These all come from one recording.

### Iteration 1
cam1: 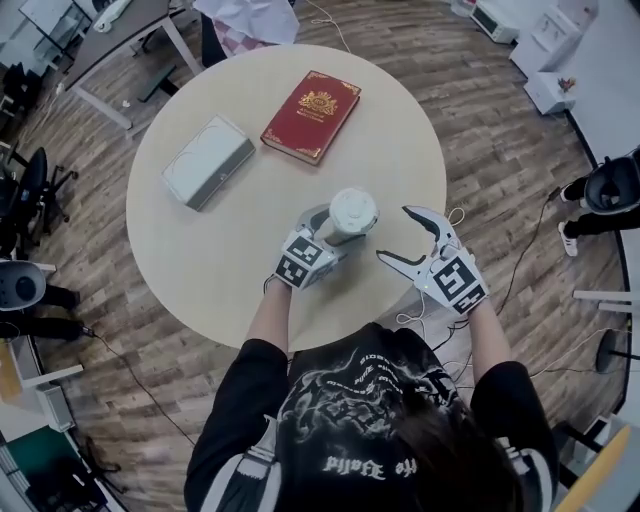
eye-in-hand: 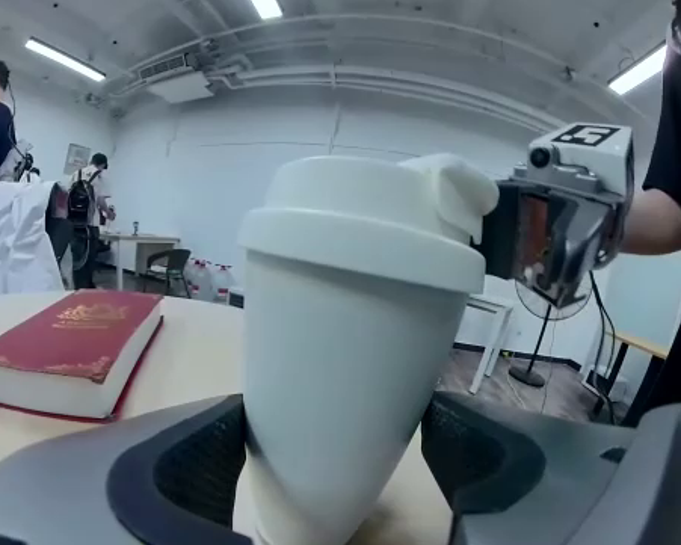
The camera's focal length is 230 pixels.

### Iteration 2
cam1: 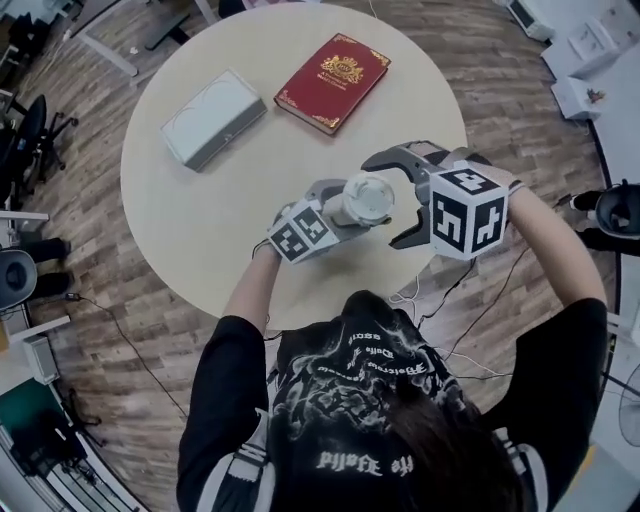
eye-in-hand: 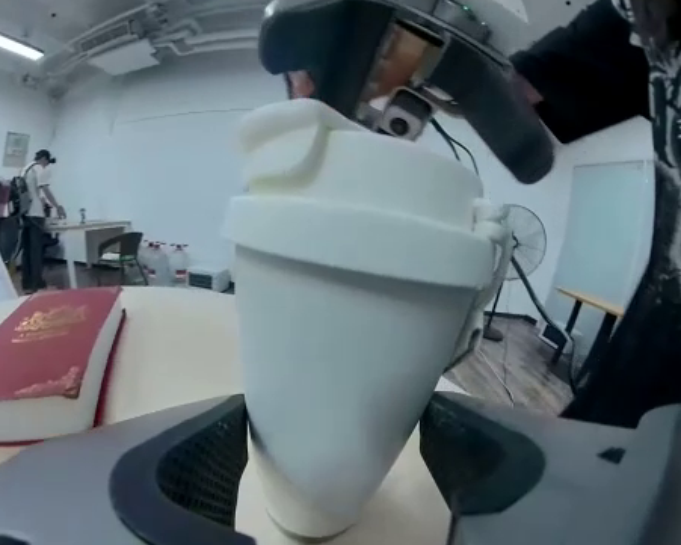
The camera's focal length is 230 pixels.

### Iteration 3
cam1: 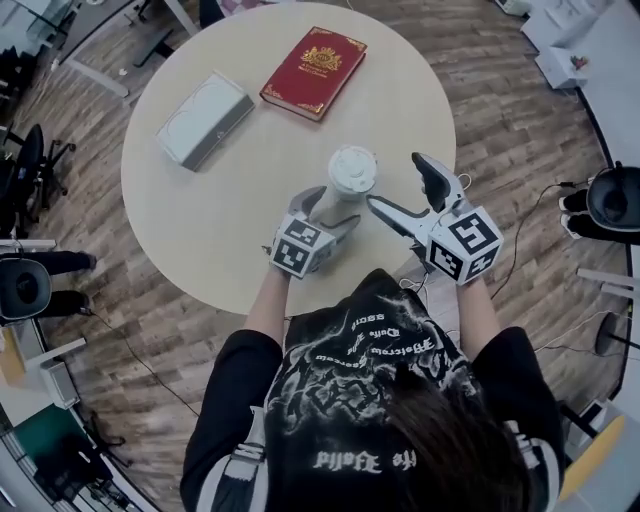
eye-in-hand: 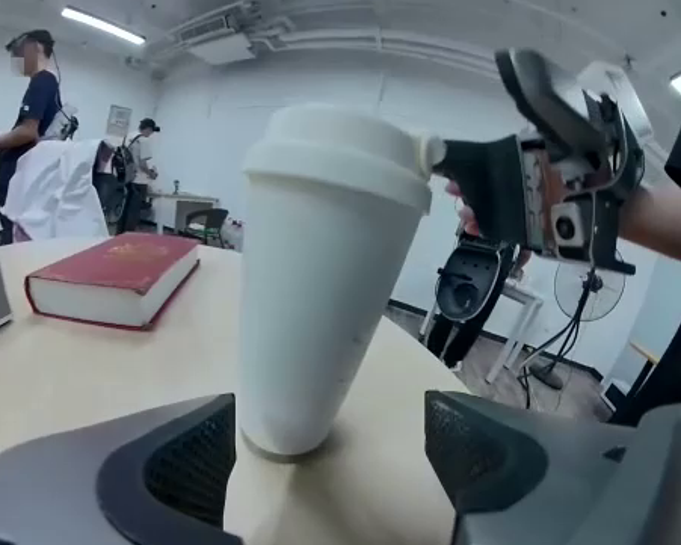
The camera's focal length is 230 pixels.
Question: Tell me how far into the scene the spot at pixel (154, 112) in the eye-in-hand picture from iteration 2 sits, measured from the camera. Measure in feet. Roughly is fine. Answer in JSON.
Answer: {"value_ft": 7}

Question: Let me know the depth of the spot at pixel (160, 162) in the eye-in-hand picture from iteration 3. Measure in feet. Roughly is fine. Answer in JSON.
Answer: {"value_ft": 11}

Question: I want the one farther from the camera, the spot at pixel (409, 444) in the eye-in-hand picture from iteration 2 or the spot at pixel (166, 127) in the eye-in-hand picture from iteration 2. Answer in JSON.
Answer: {"value": "spot at pixel (166, 127) in the eye-in-hand picture from iteration 2"}

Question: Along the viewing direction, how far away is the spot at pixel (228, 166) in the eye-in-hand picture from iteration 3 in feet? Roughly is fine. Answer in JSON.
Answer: {"value_ft": 10}

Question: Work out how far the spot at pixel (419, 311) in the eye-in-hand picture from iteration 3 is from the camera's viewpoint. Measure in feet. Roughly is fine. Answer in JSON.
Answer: {"value_ft": 9}

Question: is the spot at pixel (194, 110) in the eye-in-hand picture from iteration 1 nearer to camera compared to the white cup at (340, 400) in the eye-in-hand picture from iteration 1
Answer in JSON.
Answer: {"value": false}

